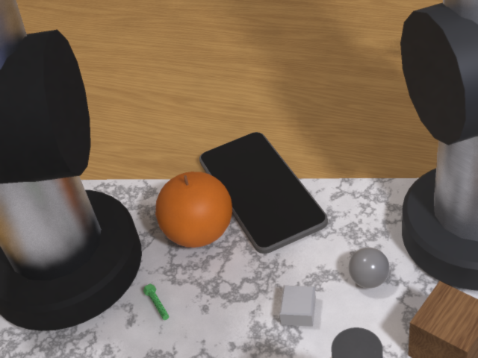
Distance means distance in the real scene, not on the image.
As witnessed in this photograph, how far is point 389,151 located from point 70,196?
0.324m

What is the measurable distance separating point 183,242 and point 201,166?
0.130 metres

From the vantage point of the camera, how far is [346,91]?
800mm

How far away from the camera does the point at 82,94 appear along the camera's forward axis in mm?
577

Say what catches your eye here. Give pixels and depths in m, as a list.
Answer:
- block (298,306): 0.580 m
- bolt (155,300): 0.616 m

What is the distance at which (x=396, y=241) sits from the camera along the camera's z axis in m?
0.635

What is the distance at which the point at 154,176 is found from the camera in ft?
2.440

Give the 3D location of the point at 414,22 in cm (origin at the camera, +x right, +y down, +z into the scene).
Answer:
(12.0, -10.7, 49.0)

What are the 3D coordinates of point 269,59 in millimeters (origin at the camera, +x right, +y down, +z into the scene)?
(36, -145, 864)

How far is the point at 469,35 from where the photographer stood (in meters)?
0.450

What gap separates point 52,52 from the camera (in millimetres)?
511

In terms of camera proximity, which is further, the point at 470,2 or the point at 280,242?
the point at 280,242

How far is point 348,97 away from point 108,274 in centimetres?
34.2

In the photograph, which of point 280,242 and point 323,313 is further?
point 280,242

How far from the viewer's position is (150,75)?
0.874 m

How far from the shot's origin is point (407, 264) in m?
0.616

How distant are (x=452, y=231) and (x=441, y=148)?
0.263 feet
